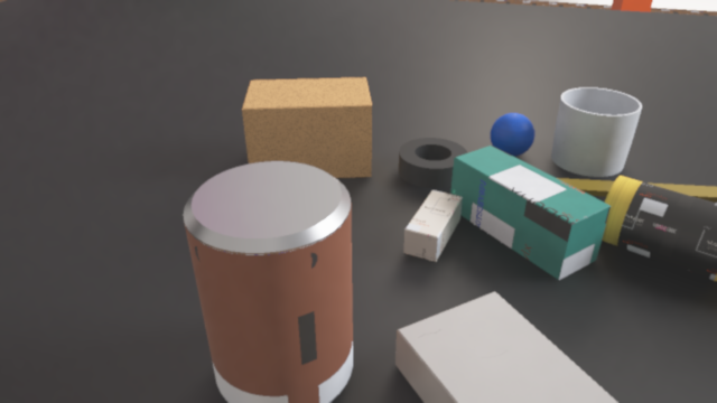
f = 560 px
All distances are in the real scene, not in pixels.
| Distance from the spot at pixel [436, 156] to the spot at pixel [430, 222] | 13.0 cm |
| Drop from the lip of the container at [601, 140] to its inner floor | 5.1 cm |
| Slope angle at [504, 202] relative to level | 90° |
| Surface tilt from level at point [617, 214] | 67° |
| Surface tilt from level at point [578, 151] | 88° |
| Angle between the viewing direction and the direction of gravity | 58° |
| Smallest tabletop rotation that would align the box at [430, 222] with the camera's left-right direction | 65° |
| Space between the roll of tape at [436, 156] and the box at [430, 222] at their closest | 3.9 cm |
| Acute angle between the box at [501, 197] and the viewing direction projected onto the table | 33° |
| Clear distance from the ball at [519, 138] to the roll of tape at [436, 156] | 3.3 cm |
